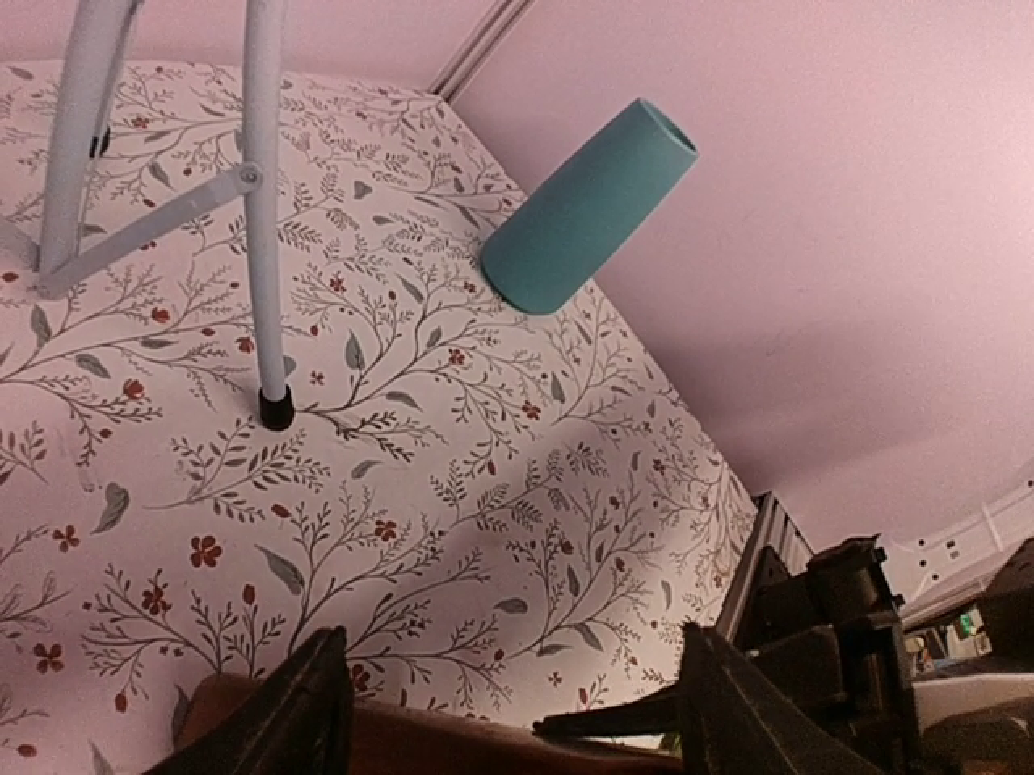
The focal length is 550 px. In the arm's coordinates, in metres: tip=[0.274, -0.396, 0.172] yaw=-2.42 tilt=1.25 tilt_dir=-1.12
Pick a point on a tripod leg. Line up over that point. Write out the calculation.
Tripod leg: pixel (264, 25)
Going straight down, the gripper lands at: (259, 699)
Error right in the image ≈ -0.107 m
Error up in the image ≈ 0.150 m
Image right, in the arm's axes = (cos(yaw), sin(yaw)) = (cos(-2.42), sin(-2.42)) = (-0.751, -0.661)
Image up, in the arm's axes = (-sin(yaw), cos(yaw)) = (0.661, -0.751)
Move = error right * image right + error up * image up = -0.107 * (-0.751, -0.661) + 0.150 * (0.661, -0.751) = (0.180, -0.042) m
New position = tip + move = (0.274, -0.396) + (0.180, -0.042) = (0.454, -0.438) m
Length of the move = sqrt(0.180^2 + (-0.042)^2) = 0.185 m
Lined up before moving (within 0.02 m)? 0.185 >= 0.02, so no
